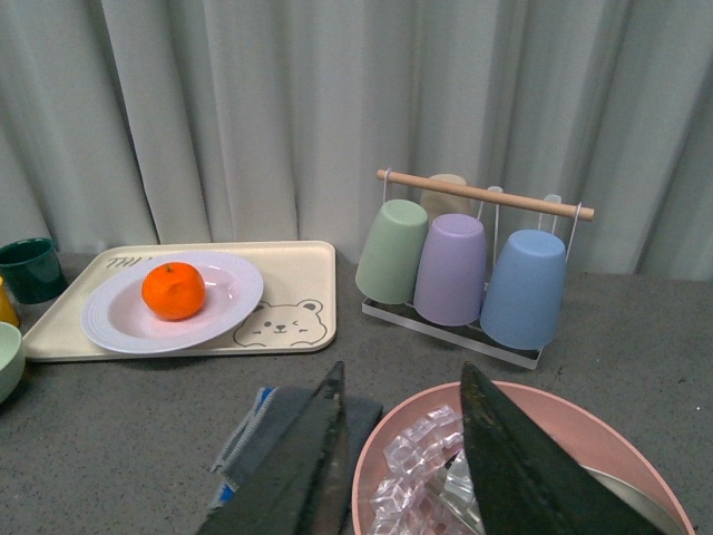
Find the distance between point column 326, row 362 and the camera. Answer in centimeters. About 52.3 centimeters.
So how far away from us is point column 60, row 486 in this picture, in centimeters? Roughly 38.6 centimeters from the viewpoint.
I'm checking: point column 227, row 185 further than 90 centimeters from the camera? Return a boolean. False
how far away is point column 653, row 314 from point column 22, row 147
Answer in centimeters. Looks like 94.7 centimeters.
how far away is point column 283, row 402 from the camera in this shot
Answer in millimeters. Looks like 439 millimeters.
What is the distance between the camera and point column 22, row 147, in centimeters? Somewhere near 66.3 centimeters.
